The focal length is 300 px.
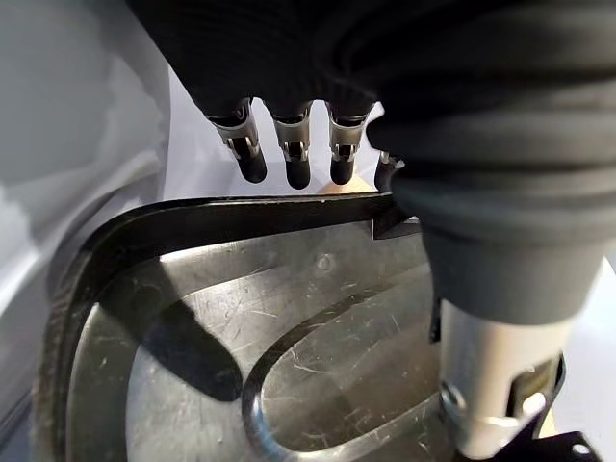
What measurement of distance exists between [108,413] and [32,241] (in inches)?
2.57

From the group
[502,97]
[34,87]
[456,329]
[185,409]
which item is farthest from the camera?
[185,409]

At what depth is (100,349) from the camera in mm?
106

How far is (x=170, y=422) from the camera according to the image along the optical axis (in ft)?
0.355

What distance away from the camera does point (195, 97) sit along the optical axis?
0.305 feet

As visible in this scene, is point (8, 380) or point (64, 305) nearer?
point (64, 305)

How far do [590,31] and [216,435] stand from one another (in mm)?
141

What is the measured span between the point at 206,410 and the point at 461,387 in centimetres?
9.2

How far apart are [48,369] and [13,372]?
77mm

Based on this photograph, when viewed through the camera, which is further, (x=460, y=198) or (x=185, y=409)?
(x=185, y=409)

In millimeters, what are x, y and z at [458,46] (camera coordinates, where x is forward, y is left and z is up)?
(43, -20, 29)

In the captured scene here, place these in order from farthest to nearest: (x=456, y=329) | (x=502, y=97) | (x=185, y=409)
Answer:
1. (x=185, y=409)
2. (x=456, y=329)
3. (x=502, y=97)

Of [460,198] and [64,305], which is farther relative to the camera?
[64,305]

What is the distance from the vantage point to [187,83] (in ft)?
0.279

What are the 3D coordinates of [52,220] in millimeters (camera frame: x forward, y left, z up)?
(111, 97, 10)

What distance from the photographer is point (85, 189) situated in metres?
0.121

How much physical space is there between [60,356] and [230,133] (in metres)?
0.095

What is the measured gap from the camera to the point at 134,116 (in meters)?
0.136

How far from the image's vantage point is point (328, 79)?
0.070m

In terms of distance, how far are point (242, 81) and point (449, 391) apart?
9.5cm

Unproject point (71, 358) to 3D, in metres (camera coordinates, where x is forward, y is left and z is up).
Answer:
(0.091, 0.073, -0.033)

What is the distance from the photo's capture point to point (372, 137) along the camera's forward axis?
0.210 feet

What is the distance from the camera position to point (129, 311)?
0.116m
